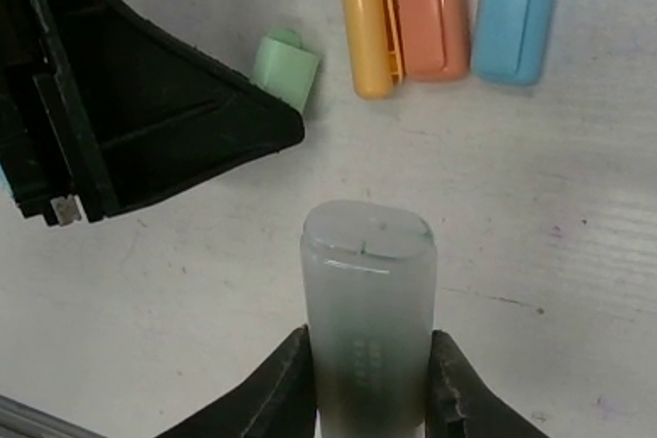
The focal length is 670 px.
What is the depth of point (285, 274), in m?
0.312
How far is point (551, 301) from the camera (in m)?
0.258
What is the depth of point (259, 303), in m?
0.326
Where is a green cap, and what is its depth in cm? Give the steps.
Pixel: (287, 68)
Edges: (257, 56), (314, 78)
Span in pixels = √((314 − 257)² + (78 − 56)²) = 61 px
Real span ≈ 2.3 cm
Distance = focal length × real span ÷ span in pixels = 670 × 2.3 ÷ 61 = 25.3 cm
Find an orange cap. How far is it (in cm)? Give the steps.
Pixel: (432, 12)
Edges: (398, 14), (465, 8)
Span in pixels = √((465 − 398)² + (14 − 8)²) = 67 px
Real span ≈ 2.3 cm
Distance = focal length × real span ÷ span in pixels = 670 × 2.3 ÷ 67 = 23.0 cm
